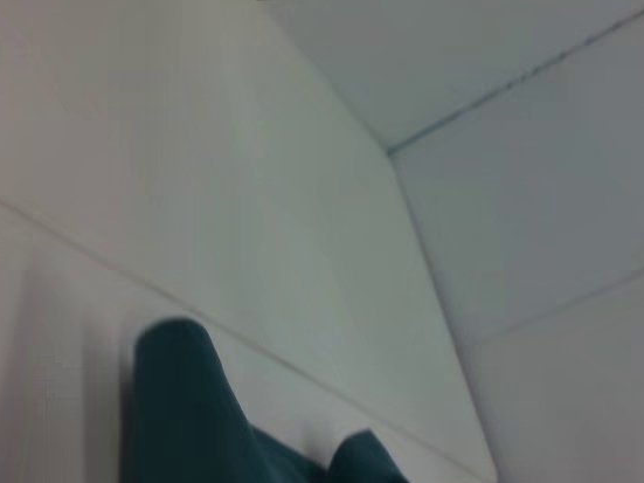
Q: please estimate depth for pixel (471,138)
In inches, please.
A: Roughly 44.7in
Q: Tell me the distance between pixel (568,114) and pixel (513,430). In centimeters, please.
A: Roughly 47.1cm
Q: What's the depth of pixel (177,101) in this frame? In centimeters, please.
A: Roughly 57.2cm
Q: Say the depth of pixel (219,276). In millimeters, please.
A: Roughly 492mm
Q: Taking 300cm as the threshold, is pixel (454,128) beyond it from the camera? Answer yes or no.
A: No
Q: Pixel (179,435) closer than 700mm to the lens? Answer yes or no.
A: Yes
